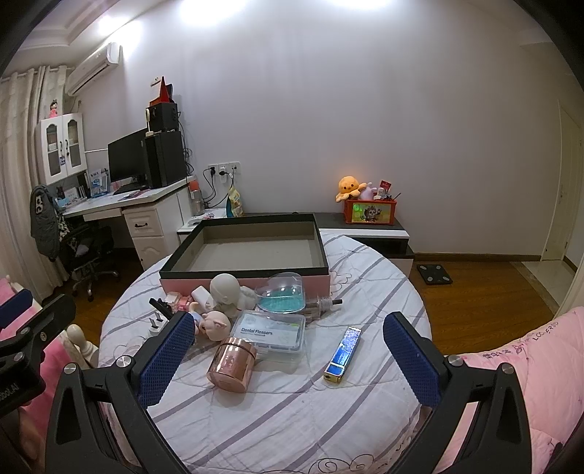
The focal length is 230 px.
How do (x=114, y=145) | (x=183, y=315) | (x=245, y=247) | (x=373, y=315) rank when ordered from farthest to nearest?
(x=114, y=145) > (x=245, y=247) > (x=373, y=315) > (x=183, y=315)

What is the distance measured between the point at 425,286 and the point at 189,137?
2.03 meters

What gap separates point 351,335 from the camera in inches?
10.37

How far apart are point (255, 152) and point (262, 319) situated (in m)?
1.40

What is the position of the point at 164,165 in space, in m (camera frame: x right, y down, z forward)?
(-0.802, -0.552, 1.242)

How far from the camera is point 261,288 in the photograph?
326mm

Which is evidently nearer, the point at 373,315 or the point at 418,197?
the point at 373,315

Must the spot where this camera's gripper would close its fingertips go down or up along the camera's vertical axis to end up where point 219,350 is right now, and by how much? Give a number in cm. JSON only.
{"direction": "down", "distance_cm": 7.6}

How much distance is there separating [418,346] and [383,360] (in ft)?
0.64

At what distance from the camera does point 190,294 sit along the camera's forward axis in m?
0.34

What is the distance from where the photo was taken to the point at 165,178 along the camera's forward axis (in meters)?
1.27

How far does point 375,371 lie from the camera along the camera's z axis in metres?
0.22

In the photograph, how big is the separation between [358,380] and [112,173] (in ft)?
7.04

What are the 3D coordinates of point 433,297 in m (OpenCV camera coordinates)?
(0.976, 0.315, 1.254)

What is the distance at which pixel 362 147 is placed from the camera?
133.7 cm

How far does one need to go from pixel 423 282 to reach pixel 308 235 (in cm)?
130.2

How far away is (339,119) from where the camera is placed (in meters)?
1.27

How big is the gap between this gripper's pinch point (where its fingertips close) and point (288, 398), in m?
0.14

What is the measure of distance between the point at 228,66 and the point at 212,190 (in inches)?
37.72

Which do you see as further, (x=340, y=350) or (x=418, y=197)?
(x=418, y=197)

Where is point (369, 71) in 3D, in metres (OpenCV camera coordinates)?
(0.544, -1.187, 1.070)

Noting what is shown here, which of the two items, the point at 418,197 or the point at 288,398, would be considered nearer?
the point at 288,398

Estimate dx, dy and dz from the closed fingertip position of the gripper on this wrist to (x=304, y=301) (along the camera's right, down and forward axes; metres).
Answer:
(0.022, 0.033, 0.171)

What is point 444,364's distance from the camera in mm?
61

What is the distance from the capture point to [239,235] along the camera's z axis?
1.788ft

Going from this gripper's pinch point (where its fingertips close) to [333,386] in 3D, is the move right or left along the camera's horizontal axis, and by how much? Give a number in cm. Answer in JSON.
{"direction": "right", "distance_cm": 5.0}

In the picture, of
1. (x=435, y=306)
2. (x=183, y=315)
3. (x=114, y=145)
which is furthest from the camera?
(x=114, y=145)
